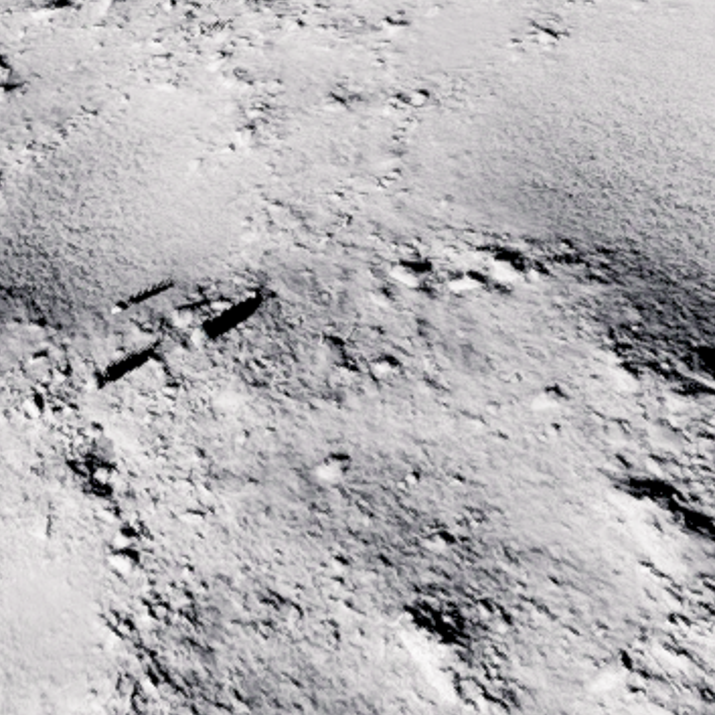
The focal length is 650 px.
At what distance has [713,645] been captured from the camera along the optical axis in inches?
39.1

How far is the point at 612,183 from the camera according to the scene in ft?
5.17

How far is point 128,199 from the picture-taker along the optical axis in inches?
71.7

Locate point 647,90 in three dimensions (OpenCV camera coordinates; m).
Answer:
(0.71, -0.65, 1.75)

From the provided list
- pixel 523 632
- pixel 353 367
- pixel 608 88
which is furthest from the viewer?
pixel 608 88

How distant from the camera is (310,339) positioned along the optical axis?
4.72 feet

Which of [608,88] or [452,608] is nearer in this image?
[452,608]

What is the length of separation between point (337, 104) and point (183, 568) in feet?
4.45

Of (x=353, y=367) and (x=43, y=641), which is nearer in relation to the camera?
(x=43, y=641)

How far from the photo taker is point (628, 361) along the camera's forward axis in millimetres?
1296

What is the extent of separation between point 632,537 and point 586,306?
49cm

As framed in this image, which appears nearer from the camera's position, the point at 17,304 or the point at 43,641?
the point at 43,641

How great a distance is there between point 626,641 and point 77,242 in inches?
62.6

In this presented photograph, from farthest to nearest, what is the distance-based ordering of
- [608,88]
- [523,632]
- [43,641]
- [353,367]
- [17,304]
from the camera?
1. [608,88]
2. [17,304]
3. [353,367]
4. [43,641]
5. [523,632]

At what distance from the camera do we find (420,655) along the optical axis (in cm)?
103

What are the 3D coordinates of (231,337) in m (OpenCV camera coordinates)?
(-0.29, -0.04, 1.48)

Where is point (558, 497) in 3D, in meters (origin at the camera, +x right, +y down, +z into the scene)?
(0.35, 0.25, 1.15)

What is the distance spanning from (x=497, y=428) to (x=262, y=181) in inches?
37.6

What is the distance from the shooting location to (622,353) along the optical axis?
1309mm

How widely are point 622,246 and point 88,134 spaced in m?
1.59

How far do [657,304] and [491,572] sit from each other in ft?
2.14

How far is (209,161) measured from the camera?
1.86 m

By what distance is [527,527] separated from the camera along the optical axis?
113cm
